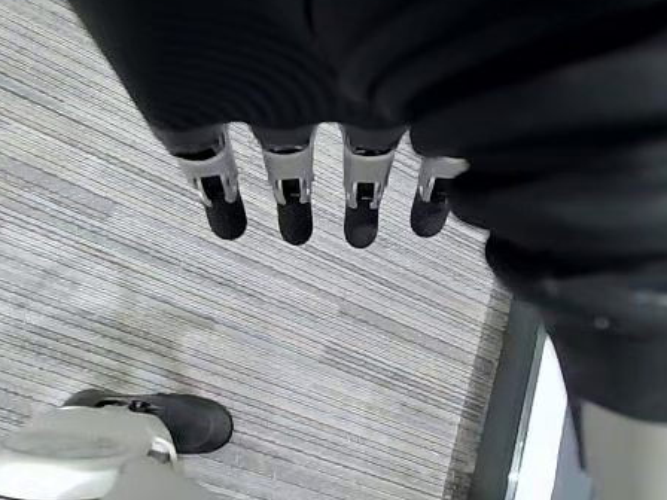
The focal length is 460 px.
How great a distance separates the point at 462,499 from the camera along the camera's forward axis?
2.094 feet

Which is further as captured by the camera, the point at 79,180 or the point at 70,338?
the point at 79,180

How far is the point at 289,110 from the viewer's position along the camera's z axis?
92 millimetres

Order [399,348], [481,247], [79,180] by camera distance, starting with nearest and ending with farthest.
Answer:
[79,180]
[399,348]
[481,247]

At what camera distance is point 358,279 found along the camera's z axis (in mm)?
670

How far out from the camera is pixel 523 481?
513 millimetres

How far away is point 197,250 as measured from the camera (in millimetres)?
615

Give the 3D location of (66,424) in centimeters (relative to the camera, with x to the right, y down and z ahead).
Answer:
(-15.7, 10.3, 27.1)

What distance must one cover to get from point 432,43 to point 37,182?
64.6 cm

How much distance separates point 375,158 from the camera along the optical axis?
140 millimetres

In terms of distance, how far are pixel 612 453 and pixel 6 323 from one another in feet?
2.04

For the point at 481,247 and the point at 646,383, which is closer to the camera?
the point at 646,383

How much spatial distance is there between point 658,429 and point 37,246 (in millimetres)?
638

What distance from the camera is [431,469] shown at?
2.084 feet

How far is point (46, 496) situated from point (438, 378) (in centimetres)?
55.0

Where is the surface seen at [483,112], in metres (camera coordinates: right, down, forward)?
(0.016, -0.015, 0.052)

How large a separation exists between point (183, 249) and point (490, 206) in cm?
59.2

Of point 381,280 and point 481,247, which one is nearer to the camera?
point 381,280

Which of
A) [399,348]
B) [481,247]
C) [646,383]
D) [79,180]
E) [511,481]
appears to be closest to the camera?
[646,383]

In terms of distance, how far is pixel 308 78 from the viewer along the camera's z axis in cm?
7.6

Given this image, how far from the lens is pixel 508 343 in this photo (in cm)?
68.7

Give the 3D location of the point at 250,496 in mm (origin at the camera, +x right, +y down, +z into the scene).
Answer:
(-104, 307, 557)

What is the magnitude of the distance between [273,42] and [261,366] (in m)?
0.57
